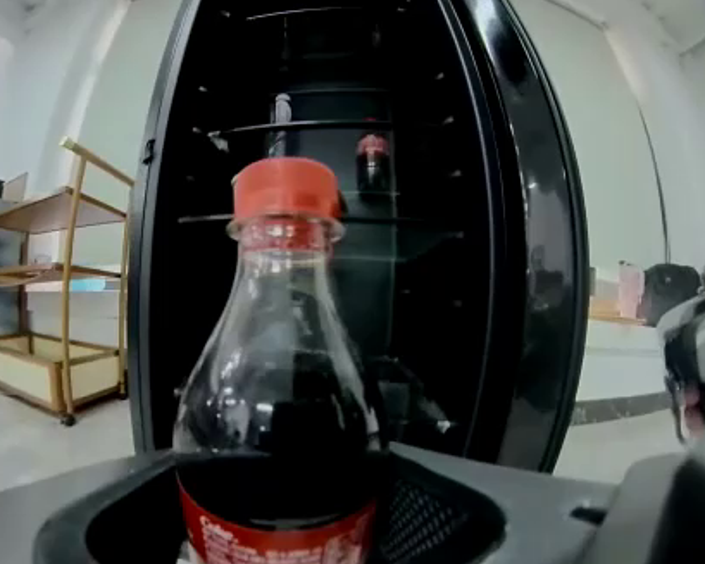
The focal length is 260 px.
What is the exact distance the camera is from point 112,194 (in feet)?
2.846

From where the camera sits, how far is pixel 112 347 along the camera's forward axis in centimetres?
66.0

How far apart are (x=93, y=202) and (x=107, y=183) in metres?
0.552

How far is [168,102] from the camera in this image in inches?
8.70

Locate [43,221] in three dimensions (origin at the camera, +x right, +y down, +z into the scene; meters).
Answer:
(-1.106, -0.294, 0.539)

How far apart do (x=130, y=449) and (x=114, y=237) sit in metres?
0.815

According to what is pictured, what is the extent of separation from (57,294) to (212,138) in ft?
3.542

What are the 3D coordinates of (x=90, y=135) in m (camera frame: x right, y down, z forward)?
(-1.309, -0.884, 0.872)

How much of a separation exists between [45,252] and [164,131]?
1327 mm

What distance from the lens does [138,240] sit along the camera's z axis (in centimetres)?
20.4

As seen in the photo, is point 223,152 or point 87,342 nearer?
point 223,152

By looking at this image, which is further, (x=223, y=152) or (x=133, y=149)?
(x=133, y=149)

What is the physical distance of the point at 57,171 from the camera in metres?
0.757

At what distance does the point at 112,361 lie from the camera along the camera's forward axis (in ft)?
1.949

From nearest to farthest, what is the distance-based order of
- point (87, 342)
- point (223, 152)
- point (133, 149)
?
1. point (223, 152)
2. point (87, 342)
3. point (133, 149)

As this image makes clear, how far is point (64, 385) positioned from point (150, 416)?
60.2 cm

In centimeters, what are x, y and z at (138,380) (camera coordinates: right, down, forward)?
(-21.0, 9.6, 18.9)

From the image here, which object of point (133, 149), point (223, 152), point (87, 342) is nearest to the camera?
point (223, 152)

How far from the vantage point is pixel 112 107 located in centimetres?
90.1

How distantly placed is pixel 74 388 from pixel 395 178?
3.265 ft

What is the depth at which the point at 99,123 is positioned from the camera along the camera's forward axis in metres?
0.885

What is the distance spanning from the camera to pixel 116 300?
0.686 m
